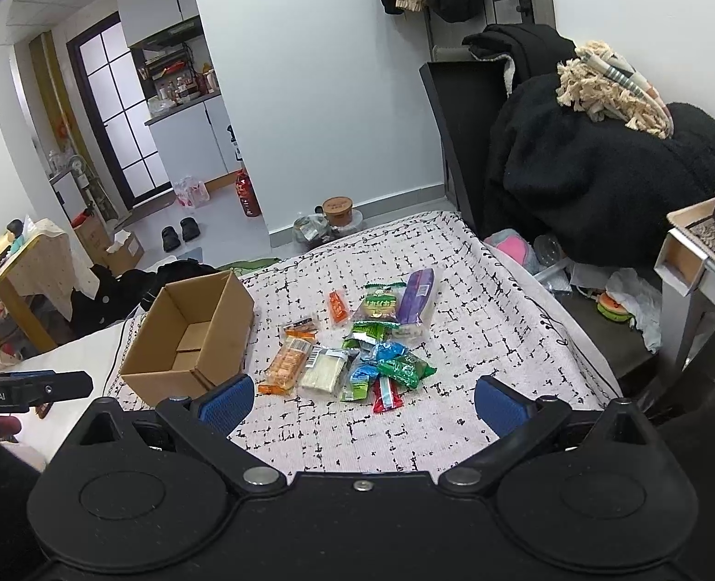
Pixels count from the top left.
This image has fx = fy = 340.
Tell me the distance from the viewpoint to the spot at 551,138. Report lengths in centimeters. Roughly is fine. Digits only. 42
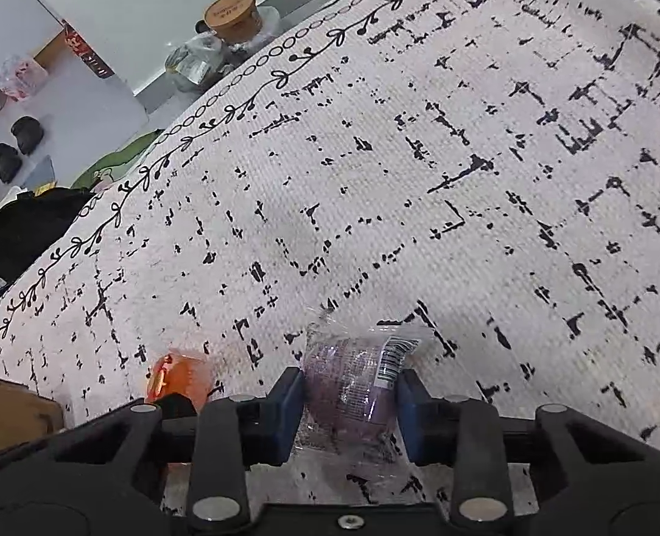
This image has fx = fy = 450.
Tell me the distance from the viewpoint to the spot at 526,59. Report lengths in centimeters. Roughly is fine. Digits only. 20
